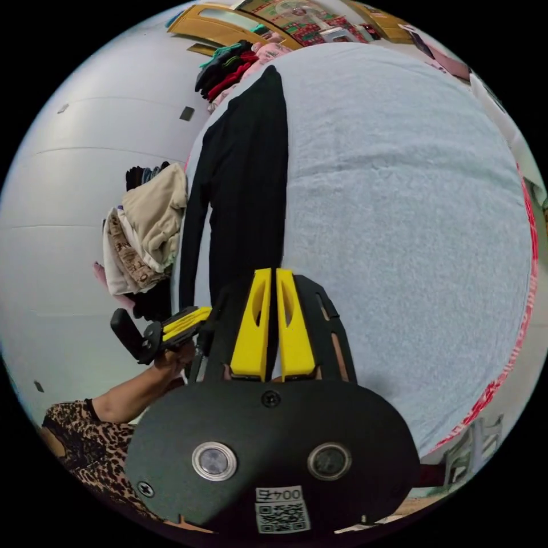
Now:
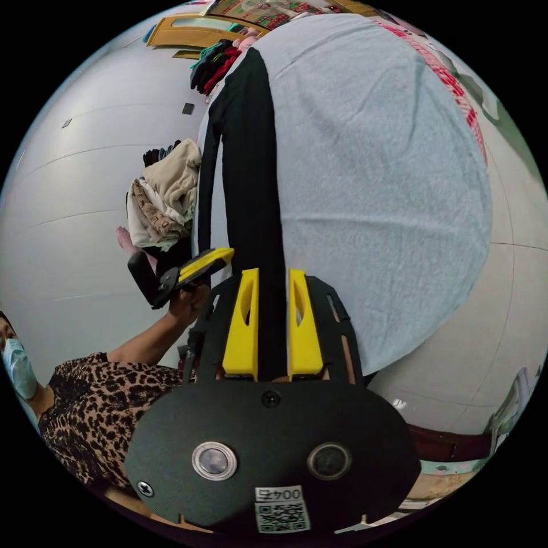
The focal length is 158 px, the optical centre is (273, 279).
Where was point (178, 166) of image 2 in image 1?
[162, 201]
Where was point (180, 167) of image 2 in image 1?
[163, 203]
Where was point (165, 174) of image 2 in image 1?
[145, 211]
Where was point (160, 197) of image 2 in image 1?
[139, 240]
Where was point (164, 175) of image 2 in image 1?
[144, 212]
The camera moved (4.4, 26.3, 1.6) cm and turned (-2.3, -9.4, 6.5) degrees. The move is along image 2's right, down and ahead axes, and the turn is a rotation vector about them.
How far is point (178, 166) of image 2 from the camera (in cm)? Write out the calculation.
Match in image 1: (162, 201)
Lens distortion: too large to triangulate
Depth ≈ 60.5 cm
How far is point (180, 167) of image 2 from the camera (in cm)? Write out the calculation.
Match in image 1: (163, 203)
Lens distortion: too large to triangulate
Depth ≈ 61.2 cm
